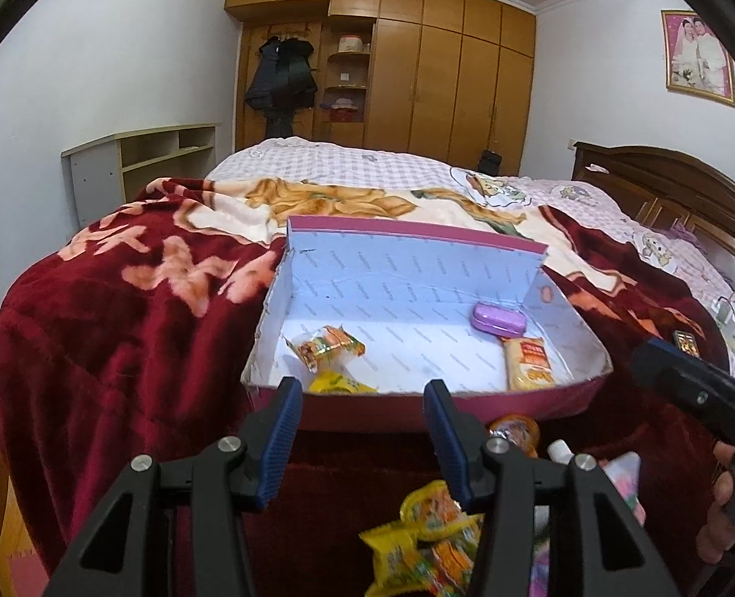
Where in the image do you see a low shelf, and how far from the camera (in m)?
(142, 163), 1.070 m

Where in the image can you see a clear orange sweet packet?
(329, 347)

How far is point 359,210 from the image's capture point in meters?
0.590

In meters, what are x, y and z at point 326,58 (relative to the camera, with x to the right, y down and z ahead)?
(-0.405, -2.513, 2.488)

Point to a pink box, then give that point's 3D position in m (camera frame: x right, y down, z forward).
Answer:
[414, 273], at (0.048, -0.025, 0.314)

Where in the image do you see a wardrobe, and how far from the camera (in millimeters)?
(423,72), 2235 millimeters

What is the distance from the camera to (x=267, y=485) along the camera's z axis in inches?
2.60

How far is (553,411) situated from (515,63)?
3368 mm

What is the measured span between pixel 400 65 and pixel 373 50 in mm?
285

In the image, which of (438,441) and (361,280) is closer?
(438,441)

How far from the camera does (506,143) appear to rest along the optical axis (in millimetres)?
2592

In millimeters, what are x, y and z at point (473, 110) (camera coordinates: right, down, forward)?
(1016, -1793, 2429)

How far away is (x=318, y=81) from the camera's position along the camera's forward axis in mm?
2615

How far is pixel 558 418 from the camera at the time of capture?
0.677ft

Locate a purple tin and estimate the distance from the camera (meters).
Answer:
(498, 318), 0.282 meters

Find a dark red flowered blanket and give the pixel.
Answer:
[121, 339]

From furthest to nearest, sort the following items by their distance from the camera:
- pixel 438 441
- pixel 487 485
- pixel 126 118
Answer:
pixel 126 118
pixel 438 441
pixel 487 485

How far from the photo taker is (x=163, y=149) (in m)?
1.271

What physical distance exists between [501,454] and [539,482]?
0.014 metres

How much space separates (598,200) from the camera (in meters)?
1.184

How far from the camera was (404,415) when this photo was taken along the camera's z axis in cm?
17.7

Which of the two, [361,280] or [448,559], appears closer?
[448,559]

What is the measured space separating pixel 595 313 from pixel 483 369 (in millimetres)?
192
